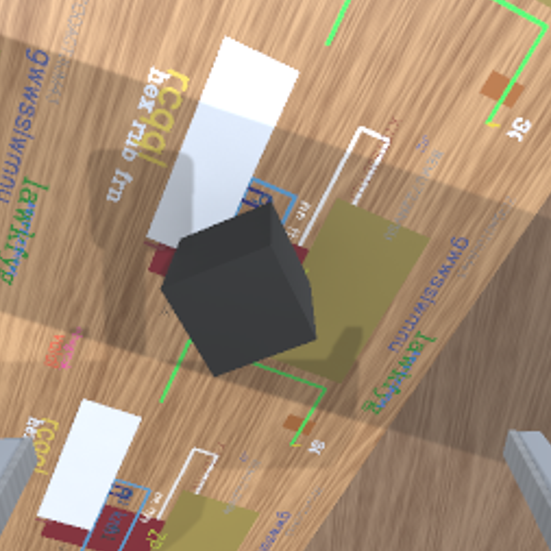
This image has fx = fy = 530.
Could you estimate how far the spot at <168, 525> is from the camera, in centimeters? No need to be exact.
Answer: About 27 centimeters from the camera.
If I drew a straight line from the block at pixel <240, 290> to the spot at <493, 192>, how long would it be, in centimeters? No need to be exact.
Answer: approx 10 centimeters
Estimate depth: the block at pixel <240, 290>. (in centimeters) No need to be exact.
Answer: 16 centimeters.
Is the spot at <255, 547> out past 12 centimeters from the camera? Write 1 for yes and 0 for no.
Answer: 1
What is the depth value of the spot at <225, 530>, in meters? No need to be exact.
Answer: Looks like 0.27 meters.
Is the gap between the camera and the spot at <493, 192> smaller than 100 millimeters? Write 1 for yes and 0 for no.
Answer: 0
